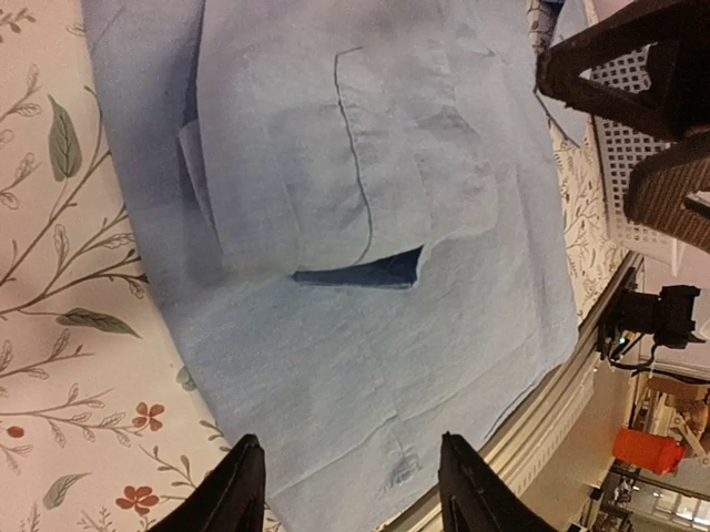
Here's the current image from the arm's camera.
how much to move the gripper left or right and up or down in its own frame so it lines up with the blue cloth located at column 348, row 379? left: 0.002 m; down: 0.052 m
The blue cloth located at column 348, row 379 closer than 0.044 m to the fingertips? no
